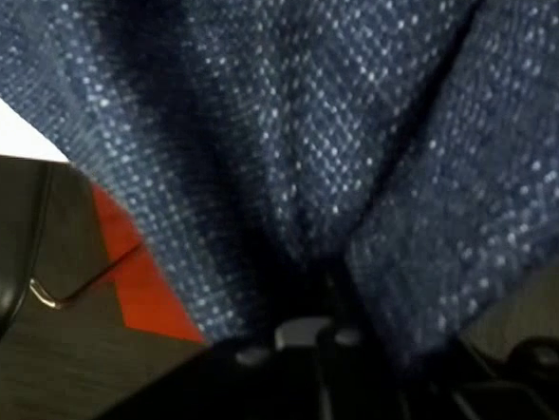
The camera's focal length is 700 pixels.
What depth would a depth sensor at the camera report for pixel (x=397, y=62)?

6.0 in.

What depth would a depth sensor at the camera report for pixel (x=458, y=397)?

4.1 in.

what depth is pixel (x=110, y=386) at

67.4 in.

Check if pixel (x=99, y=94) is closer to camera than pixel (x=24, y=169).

Yep.

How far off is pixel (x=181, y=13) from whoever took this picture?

6.9 in.

